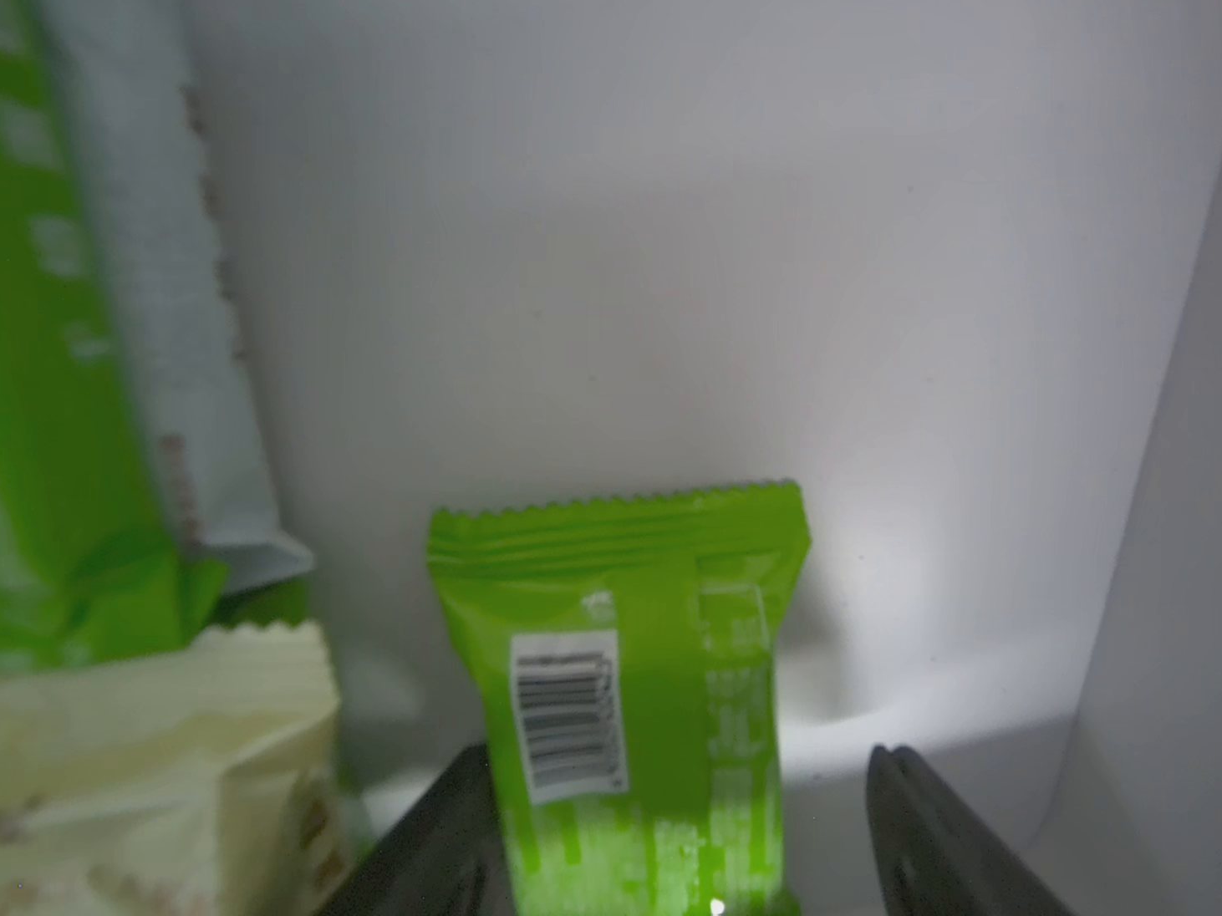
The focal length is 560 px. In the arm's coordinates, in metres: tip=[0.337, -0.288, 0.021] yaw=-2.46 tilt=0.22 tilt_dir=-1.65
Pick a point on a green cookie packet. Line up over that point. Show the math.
Green cookie packet: pixel (616, 608)
Going straight down, the gripper lands at: (666, 751)
Error right in the picture ≈ -0.009 m
Error up in the picture ≈ 0.034 m
Picture right, in the arm's axes = (cos(yaw), sin(yaw)) = (cos(-2.46), sin(-2.46)) = (-0.777, -0.630)
Picture up, in the arm's axes = (-sin(yaw), cos(yaw)) = (0.630, -0.777)
Move = error right × picture right + error up × picture up = -0.009 × (-0.777, -0.630) + 0.034 × (0.630, -0.777) = (0.028, -0.021) m
New position = tip + move = (0.337, -0.288) + (0.028, -0.021) = (0.365, -0.309) m
Length of the move = √(0.028² + (-0.021)²) = 0.035 m
Lined up before the move (within 0.02 m)? 0.035 ≥ 0.02, so no
